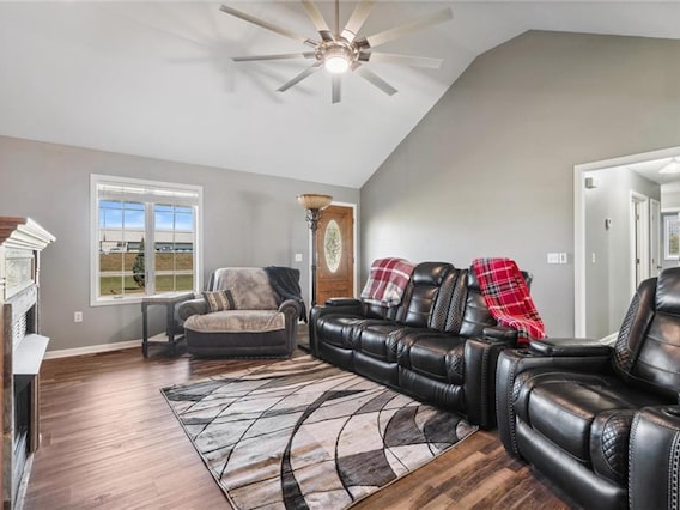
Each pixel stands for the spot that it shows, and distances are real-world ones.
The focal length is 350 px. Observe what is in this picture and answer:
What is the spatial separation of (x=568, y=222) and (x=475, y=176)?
4.33 feet

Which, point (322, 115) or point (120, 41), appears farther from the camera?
point (322, 115)

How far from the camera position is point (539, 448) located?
1.67m

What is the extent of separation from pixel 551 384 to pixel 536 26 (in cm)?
408

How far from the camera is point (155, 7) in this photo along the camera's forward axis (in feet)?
9.76

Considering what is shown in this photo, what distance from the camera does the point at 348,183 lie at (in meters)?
6.45

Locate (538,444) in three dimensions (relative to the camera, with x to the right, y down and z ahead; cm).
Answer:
(96, 92, 168)

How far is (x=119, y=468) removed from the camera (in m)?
1.89

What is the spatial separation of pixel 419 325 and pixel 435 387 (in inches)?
32.5

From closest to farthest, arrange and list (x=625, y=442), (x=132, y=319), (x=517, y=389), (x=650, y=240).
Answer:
(x=625, y=442), (x=517, y=389), (x=132, y=319), (x=650, y=240)

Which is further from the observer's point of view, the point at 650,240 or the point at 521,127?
the point at 650,240

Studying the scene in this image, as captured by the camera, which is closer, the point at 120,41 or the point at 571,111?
the point at 120,41

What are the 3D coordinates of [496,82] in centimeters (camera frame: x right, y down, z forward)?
(200, -222, 446)

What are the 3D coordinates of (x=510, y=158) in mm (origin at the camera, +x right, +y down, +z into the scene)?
(2131, -1205, 4352)

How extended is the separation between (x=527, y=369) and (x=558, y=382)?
191 millimetres

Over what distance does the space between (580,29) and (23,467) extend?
219 inches

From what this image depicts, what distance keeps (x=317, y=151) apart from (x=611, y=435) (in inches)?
193

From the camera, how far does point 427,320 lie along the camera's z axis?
324 cm

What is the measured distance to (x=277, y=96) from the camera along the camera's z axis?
427 cm

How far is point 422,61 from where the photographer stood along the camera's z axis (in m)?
2.95

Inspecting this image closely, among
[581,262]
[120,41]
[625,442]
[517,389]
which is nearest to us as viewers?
[625,442]

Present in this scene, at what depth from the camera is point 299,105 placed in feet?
14.9

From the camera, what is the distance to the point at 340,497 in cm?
162
